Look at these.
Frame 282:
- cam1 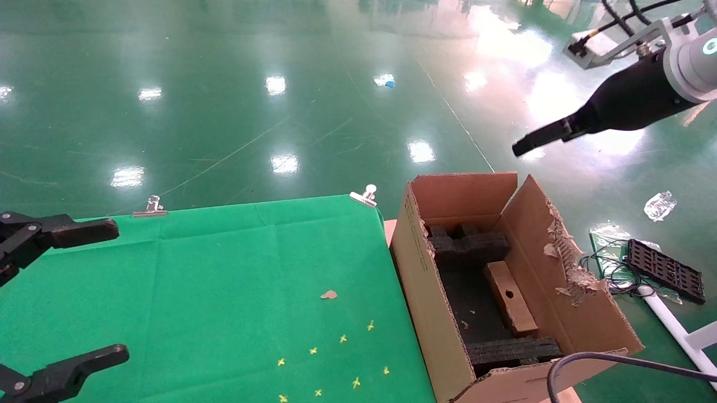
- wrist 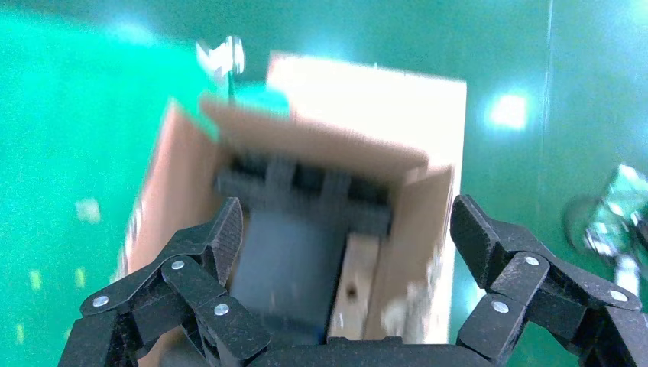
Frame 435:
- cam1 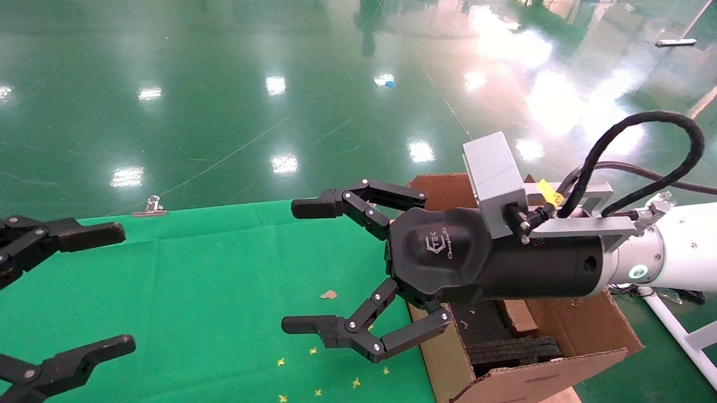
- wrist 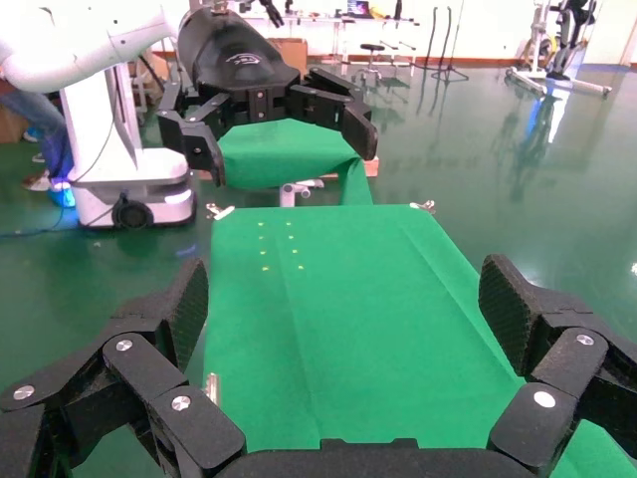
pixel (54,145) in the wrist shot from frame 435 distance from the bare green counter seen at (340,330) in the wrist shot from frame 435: 189.3 cm
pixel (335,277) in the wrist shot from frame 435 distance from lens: 90.6 cm
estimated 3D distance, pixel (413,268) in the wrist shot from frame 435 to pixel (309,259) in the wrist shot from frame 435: 22.7 cm
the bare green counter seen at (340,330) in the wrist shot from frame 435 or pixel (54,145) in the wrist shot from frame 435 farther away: Pixel (54,145) in the wrist shot from frame 435
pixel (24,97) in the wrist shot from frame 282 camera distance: 47.4 cm
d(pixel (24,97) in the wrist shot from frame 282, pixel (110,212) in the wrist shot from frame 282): 20.6 cm
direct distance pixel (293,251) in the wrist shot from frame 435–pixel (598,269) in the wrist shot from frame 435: 158.5 cm
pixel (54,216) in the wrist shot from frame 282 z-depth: 47.4 cm
